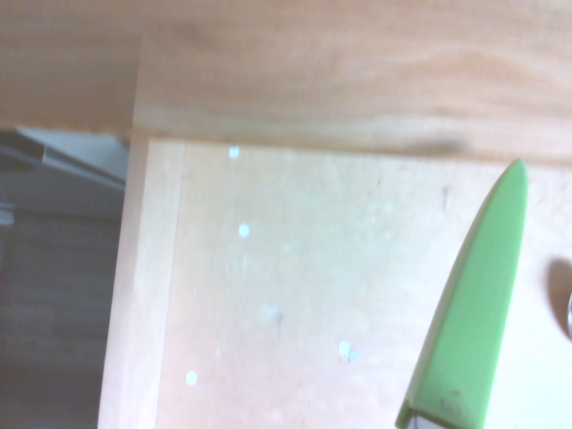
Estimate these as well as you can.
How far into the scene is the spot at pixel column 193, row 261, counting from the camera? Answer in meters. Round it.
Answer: The depth is 0.43 m.
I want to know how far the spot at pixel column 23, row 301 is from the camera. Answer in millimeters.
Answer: The depth is 1170 mm.
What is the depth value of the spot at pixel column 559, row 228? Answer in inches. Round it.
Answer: About 16 in.
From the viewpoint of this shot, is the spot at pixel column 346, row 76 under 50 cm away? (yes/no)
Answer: yes
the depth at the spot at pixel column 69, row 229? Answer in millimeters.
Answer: It's 1174 mm away.
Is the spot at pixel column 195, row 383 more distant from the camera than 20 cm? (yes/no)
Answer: yes
